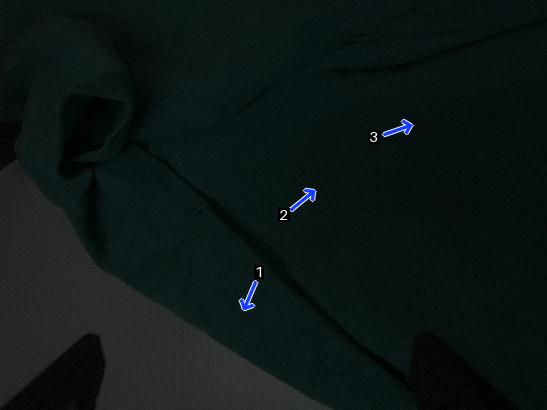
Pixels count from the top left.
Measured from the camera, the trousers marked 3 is 16.9 cm away.
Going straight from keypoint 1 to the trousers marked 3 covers 13.6 cm.
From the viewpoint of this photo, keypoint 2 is 19.0 cm away.
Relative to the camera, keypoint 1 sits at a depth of 20.6 cm.
